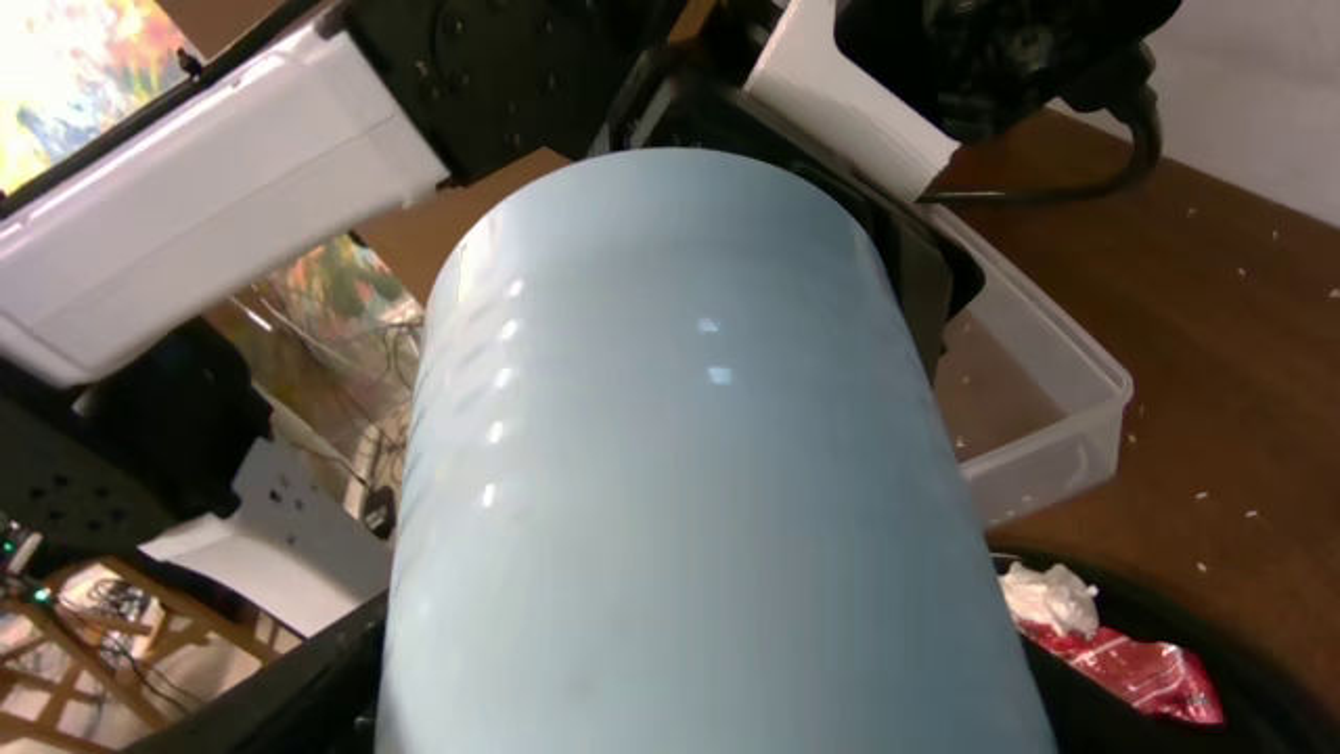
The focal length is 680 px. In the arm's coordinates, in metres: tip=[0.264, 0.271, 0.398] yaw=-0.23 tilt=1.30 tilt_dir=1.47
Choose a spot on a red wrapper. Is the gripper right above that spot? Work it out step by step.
Red wrapper: pixel (1152, 673)
Spot straight below the gripper: (662, 624)
Gap right in the image ≈ 0.134 m
Gap up in the image ≈ 0.136 m, ignoring height (the point only appears below the landing spot because of the viewpoint)
Image right, in the arm's axes = (cos(yaw), sin(yaw)) = (cos(-0.23), sin(-0.23)) = (0.974, -0.228)
Image up, in the arm's axes = (-sin(yaw), cos(yaw)) = (0.228, 0.974)
Move = gap right · image right + gap up · image up = 0.134 · (0.974, -0.228) + 0.136 · (0.228, 0.974) = (0.162, 0.102) m
Goal = tip + move = (0.264, 0.271) + (0.162, 0.102) = (0.426, 0.373) m
Length of the move = √(0.162² + 0.102²) = 0.191 m
Lined up (within 0.02 m)? 0.191 ≥ 0.02, so no
